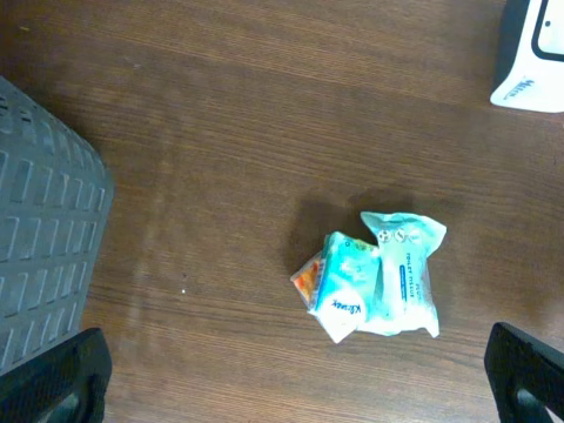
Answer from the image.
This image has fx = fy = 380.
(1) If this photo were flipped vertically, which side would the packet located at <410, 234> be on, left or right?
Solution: right
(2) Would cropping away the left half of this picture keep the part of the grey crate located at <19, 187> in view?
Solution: no
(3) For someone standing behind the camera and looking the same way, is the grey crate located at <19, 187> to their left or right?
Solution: left
